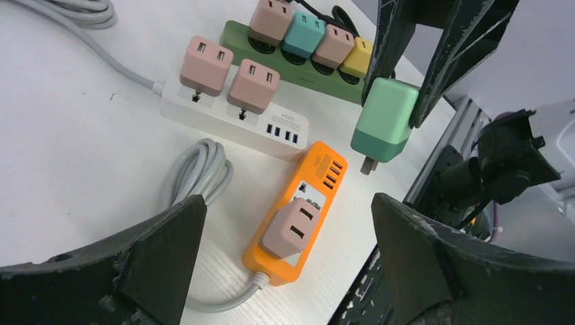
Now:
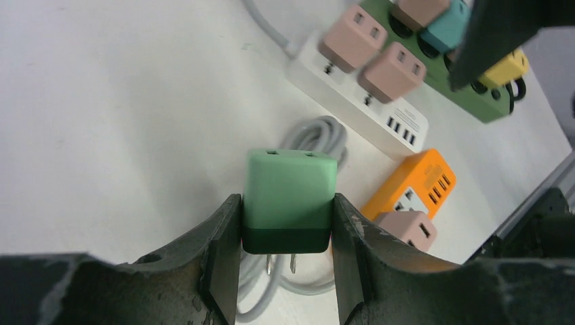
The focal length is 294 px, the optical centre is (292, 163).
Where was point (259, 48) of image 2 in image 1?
[127, 95]
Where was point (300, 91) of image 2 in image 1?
[178, 124]
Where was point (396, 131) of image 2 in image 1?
[277, 135]
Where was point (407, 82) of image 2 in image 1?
[266, 90]
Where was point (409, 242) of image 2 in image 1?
[291, 228]
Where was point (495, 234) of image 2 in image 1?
[405, 201]
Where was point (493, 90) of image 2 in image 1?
[363, 78]
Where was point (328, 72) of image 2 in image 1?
[196, 99]
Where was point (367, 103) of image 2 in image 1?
[242, 118]
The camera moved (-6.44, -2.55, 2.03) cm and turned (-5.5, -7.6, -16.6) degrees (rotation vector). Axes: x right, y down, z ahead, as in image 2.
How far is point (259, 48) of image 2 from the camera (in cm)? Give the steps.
Match in image 1: (127, 95)
Lens distortion: small
Without the rotation = (127, 95) rotated by (5.5, 7.6, 16.6) degrees = (199, 31)
Shift in x = 199 - 259 = -60 px
Pixels from centre = 199 - 292 = -93 px
Depth = (focal length · move right - pixels from centre · move ahead) / shift = (294 · (-6.44) - (-93) · 2.03) / (-60) = (-1893.36 - (-188.79)) / (-60) = -1704.57 / (-60) = 28.4 cm
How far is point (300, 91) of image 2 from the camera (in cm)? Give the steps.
Match in image 1: (178, 124)
Lens distortion: small
Without the rotation = (178, 124) rotated by (5.5, 7.6, 16.6) degrees = (238, 72)
Shift in x = 238 - 300 = -62 px
Pixels from centre = 238 - 292 = -54 px
Depth = (focal length · move right - pixels from centre · move ahead) / shift = (294 · (-6.44) - (-54) · 2.03) / (-62) = (-1893.36 - (-109.62)) / (-62) = -1783.74 / (-62) = 28.8 cm
